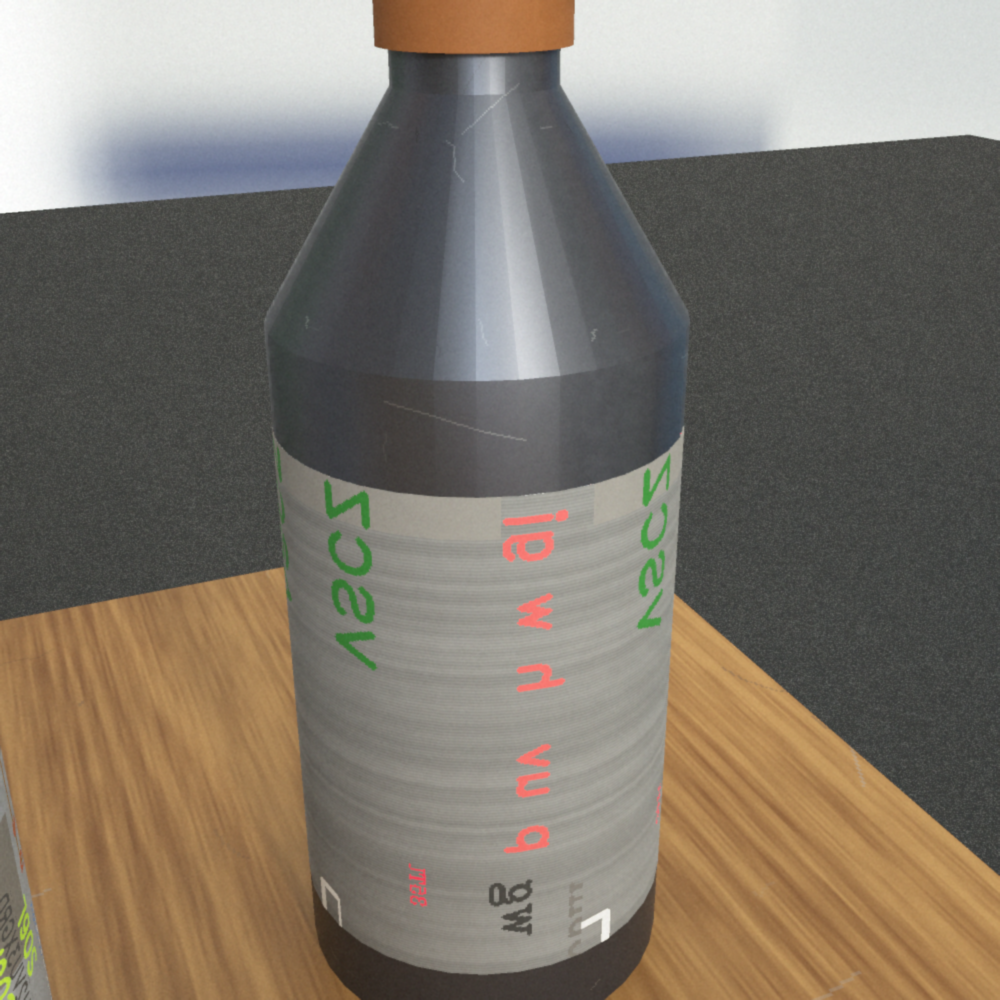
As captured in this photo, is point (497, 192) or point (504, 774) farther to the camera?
point (504, 774)

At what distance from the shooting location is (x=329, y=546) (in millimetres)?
194

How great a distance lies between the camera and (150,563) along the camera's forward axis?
186.5 cm

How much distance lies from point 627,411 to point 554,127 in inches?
1.68

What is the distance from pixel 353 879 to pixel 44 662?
0.157 meters

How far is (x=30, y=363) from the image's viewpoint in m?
2.725

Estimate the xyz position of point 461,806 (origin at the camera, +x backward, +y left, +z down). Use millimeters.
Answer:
(-204, 6, 50)

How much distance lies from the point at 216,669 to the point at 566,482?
0.183 meters

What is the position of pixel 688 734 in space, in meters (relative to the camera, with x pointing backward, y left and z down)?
(-0.310, -0.047, 0.058)

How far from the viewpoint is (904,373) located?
263.9cm

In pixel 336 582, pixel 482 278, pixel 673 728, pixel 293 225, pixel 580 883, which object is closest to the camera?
pixel 482 278

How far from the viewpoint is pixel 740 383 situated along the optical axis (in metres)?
2.586

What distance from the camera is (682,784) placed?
0.292 m

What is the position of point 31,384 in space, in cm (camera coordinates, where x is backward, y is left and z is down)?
(-259.9, 97.1, -24.0)

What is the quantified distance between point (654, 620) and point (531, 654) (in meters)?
0.026

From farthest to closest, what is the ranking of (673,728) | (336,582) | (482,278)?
(673,728), (336,582), (482,278)

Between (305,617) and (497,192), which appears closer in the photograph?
(497,192)

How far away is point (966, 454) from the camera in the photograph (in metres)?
2.234

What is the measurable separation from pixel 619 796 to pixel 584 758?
14 millimetres

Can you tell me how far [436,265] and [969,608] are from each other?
1.698 m

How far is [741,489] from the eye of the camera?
6.890ft

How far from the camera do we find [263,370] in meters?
2.675
